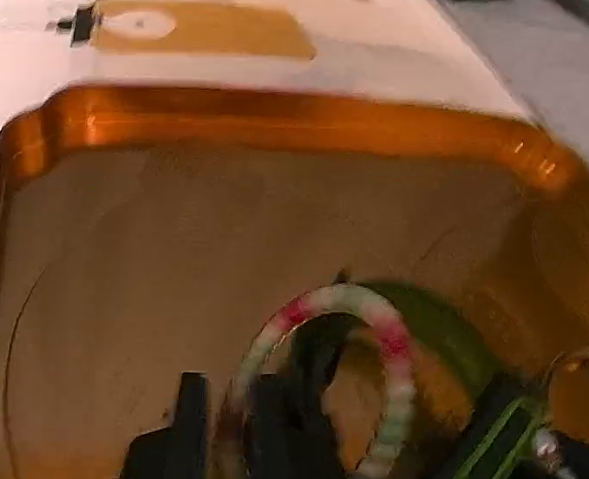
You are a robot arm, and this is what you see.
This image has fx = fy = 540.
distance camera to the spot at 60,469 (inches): 4.4
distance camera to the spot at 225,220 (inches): 7.0
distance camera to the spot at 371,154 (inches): 8.7
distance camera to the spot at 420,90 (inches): 10.4
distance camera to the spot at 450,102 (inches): 10.4
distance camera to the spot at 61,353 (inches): 5.2
